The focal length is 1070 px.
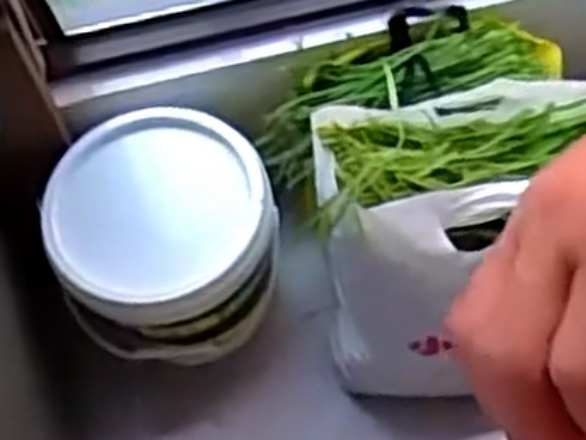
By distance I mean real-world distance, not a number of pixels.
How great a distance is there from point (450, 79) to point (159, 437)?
0.57m

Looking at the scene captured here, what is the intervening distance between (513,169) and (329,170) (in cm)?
19.3

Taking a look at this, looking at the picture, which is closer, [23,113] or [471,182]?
[471,182]

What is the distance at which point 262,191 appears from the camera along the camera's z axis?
124.9 cm

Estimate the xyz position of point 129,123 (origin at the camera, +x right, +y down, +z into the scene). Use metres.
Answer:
(-0.189, -0.115, 1.294)

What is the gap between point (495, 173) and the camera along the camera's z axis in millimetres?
1097

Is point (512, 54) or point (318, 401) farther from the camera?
point (318, 401)

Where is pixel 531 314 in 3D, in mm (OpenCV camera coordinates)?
(66, 26, 293)

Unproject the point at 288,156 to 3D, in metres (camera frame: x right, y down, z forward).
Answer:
(-0.004, -0.075, 1.270)

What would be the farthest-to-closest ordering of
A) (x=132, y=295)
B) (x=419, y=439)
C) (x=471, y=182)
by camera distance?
(x=419, y=439), (x=132, y=295), (x=471, y=182)

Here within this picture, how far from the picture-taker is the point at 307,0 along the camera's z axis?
4.309ft

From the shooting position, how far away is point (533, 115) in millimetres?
1150

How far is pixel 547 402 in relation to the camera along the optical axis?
30.0cm

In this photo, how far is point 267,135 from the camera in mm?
1270

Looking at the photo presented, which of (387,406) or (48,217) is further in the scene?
(387,406)

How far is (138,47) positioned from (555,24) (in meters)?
0.52

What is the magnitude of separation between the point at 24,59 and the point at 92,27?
0.13 metres

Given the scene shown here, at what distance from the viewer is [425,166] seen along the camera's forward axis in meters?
1.09

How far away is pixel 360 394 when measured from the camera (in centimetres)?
137.0

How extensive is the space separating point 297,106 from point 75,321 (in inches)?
14.61

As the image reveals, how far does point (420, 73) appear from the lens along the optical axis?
123.4 centimetres

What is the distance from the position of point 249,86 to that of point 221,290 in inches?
9.86

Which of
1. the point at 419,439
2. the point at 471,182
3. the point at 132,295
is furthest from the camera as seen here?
the point at 419,439
